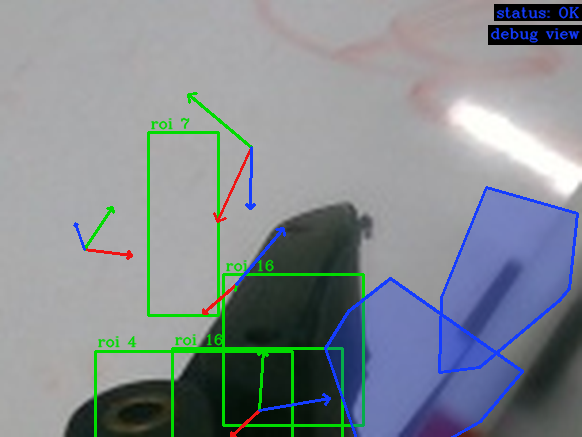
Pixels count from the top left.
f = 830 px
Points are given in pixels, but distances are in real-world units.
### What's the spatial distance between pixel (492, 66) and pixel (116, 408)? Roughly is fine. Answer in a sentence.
I'd say 12 cm.

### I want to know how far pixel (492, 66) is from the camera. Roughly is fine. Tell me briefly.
About 17 cm from the camera.

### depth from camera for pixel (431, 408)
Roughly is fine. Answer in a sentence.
I'd say 14 cm.

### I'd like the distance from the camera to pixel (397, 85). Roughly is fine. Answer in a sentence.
The camera is 17 cm from pixel (397, 85).

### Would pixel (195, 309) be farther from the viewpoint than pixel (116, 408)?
Yes

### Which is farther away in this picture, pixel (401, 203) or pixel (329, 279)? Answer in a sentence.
That would be pixel (401, 203).

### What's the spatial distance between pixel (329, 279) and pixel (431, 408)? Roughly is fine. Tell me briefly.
Close to 6 cm.

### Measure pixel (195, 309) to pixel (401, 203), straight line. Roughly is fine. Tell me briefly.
4 cm

